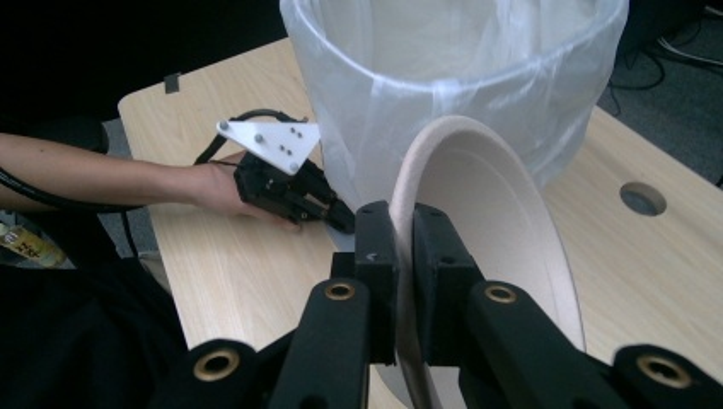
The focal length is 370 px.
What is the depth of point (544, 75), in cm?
20.3
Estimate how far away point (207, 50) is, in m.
1.23
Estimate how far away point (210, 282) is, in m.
0.40
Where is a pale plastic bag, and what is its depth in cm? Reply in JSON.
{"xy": [430, 43], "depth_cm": 38.5}
